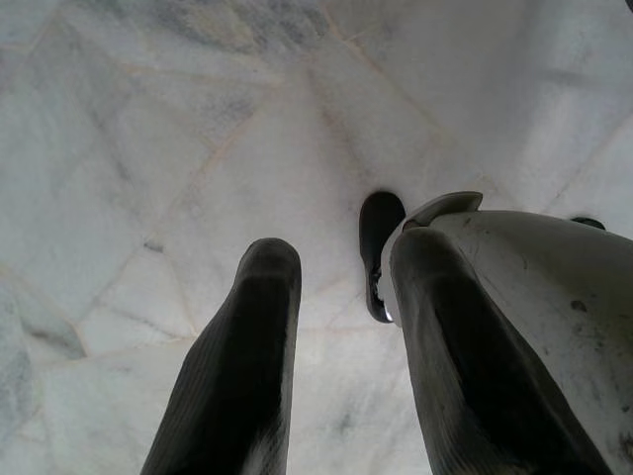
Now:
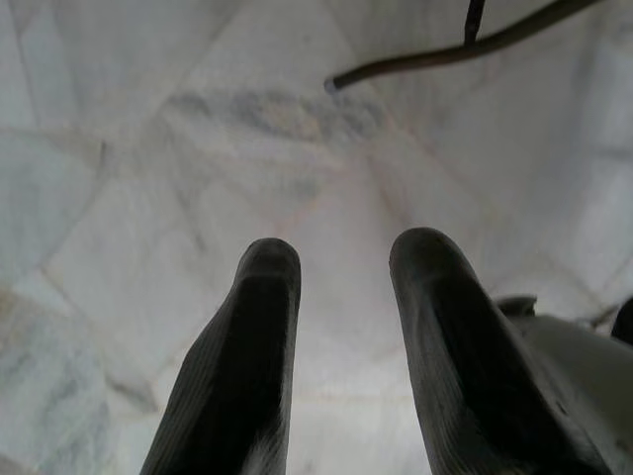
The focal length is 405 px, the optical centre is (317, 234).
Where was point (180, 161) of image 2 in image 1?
[91, 74]
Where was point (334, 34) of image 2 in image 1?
out of view
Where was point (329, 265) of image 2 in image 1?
[268, 193]
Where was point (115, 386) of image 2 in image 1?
[34, 332]
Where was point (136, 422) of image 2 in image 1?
[62, 368]
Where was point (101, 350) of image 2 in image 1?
[13, 294]
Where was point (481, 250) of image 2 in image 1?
[427, 175]
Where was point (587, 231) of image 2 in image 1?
[532, 154]
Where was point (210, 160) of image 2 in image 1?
[127, 73]
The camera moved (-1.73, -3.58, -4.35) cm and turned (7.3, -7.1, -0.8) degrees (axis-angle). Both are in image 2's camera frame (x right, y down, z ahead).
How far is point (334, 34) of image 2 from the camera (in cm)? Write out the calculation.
Same point in image 1: out of view, so can't triangulate
Depth ≈ 67.0 cm
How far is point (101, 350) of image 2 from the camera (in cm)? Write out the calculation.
Same point in image 1: (13, 294)
Lens distortion: small
Corrected for the turn = (13, 294) rotated by (-7.3, 7.1, 0.8) degrees = (78, 337)
Parallax in x = 78 − 101 = -23 px
Pixels from centre = 78 − 317 = -239 px
Depth = (focal length × move right − pixels from centre × move ahead) ÷ parallax = (405 × (-1.73) − (-239) × (-4.35)) ÷ (-23) = (-700.65 − 1039.65) ÷ (-23) = -1740.3 ÷ (-23) = 75.7 cm
